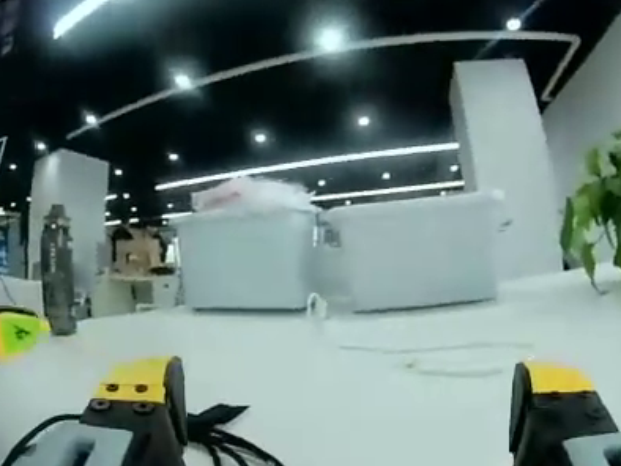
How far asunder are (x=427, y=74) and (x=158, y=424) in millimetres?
3991

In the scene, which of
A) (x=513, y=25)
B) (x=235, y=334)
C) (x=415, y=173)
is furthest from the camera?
(x=415, y=173)

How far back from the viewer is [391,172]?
16.799 feet

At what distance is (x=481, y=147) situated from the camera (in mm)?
2532

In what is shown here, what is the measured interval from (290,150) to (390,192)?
5.748 ft

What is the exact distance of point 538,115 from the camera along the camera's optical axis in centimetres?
237.4

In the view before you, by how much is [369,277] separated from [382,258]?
2.04 inches

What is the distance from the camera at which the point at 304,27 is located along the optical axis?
8.630ft

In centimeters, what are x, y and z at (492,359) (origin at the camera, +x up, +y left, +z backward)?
(-14.4, -19.2, -30.6)

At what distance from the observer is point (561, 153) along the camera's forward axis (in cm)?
318.4

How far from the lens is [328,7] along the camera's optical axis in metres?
2.363

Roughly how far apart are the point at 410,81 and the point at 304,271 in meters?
3.425

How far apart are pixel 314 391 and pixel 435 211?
1.640 feet

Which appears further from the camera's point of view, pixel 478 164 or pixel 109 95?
pixel 109 95

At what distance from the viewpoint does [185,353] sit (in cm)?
45.7

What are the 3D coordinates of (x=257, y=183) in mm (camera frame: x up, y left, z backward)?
(130, 142, -876)

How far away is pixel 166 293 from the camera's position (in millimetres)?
2828

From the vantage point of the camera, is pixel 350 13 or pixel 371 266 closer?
pixel 371 266

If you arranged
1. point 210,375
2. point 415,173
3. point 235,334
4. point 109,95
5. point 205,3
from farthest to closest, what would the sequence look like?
point 415,173
point 109,95
point 205,3
point 235,334
point 210,375

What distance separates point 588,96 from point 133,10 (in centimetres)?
453.2

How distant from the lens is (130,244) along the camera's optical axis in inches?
166.36

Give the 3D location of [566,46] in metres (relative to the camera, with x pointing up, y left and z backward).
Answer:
(1.897, -2.574, -2.252)

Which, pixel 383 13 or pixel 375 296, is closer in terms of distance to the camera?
pixel 375 296
